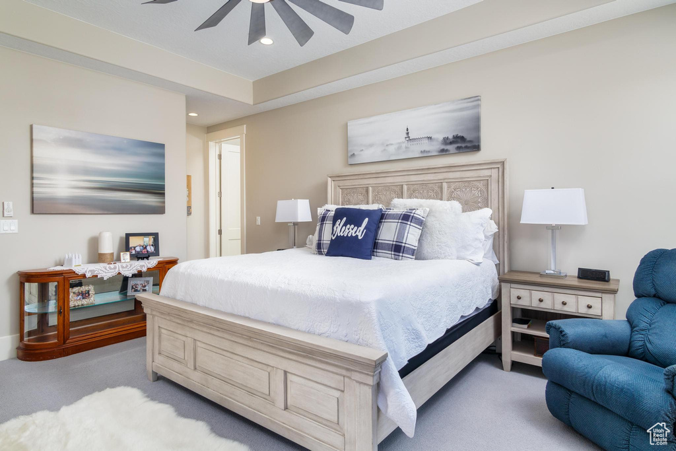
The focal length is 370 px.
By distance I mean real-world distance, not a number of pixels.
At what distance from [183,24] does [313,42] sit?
116cm

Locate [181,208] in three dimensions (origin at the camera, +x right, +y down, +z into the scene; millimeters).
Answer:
(-1841, -194, 4316)

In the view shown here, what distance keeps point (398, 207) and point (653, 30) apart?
212cm

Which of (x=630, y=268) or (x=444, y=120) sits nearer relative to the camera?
(x=630, y=268)

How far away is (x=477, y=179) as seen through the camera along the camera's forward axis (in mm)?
3172

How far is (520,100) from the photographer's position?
9.95 ft

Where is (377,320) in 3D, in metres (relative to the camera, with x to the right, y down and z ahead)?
(0.16, 0.40, 1.53)

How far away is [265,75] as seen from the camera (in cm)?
439

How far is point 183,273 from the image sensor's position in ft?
8.07

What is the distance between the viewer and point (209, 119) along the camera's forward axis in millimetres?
5266

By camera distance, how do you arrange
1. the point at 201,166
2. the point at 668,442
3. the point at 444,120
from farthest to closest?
the point at 201,166, the point at 444,120, the point at 668,442

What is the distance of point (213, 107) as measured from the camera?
184 inches

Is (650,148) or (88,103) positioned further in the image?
(88,103)

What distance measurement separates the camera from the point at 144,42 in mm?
3562

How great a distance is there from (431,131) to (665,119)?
1.67m

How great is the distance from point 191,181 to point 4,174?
2.39 metres

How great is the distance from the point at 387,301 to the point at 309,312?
1.25 ft

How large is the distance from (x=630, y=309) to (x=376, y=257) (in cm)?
155

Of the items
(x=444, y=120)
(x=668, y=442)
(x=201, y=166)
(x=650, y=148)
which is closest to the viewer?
(x=668, y=442)

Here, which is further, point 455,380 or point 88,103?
point 88,103

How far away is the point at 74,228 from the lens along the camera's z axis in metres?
3.46

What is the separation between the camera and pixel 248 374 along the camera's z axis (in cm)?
193

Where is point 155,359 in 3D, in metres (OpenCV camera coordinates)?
(-1.26, 0.92, 2.53)
